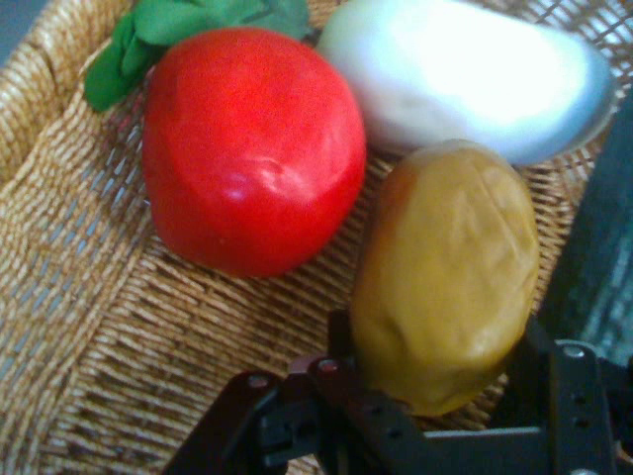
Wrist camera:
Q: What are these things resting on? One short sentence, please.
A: They are lying in a woven, tan wicker basket.
Q: Is the spot at 165,123 at less than 4.6 inches from the camera?
A: no
Q: How far into the scene is the yellow-brown potato-shaped vegetable at pixel 444,276, counting from the camera?
A: 5.7 inches
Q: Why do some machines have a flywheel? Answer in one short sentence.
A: A flywheel stores rotational energy and helps keep the machine's speed steady.
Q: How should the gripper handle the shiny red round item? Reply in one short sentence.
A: Open the jaws wide and close them gently around its sides so it doesn't roll or get dented.
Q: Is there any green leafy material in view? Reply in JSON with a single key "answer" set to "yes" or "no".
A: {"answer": "yes"}
